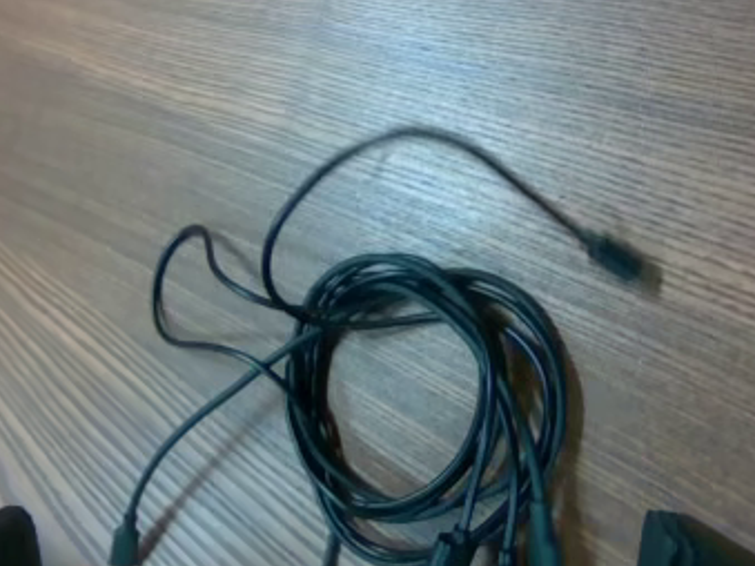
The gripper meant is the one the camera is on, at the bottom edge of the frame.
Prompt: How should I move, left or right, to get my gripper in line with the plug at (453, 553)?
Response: right

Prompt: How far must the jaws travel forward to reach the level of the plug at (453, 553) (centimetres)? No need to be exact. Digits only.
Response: 11

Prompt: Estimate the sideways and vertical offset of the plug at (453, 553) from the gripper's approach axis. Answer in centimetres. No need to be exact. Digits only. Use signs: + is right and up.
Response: (3, -11)

